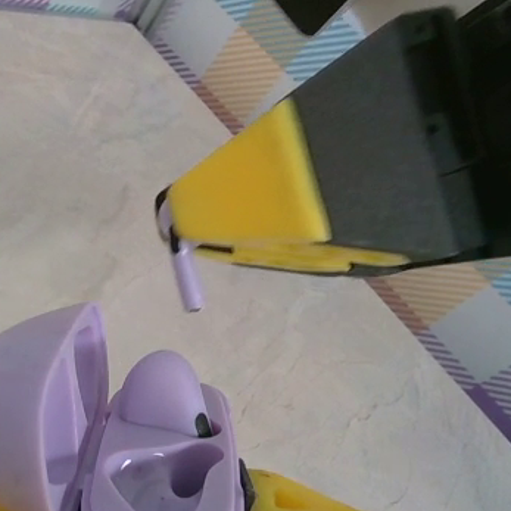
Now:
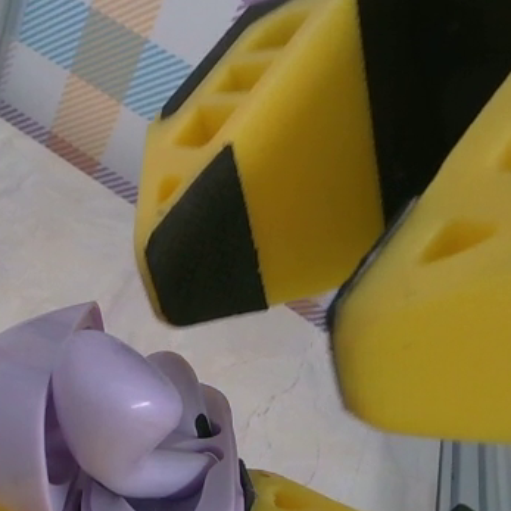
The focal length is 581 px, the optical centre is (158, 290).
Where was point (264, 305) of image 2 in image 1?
moved
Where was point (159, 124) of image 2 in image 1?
moved
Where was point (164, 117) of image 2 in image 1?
moved
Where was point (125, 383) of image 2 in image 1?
moved
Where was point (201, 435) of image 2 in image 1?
on the gripper
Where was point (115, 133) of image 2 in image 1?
[267, 99]
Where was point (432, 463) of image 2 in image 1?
out of view
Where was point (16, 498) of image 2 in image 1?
on the gripper
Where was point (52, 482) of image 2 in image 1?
on the gripper
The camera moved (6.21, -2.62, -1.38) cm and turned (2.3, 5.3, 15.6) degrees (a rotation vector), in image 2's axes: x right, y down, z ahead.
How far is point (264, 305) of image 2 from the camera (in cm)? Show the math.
In image 1: it moved, so can't triangulate
Depth by eye ≈ 9.7 cm
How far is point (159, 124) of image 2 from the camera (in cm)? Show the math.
In image 1: it moved, so can't triangulate
Depth by eye ≈ 10.4 cm
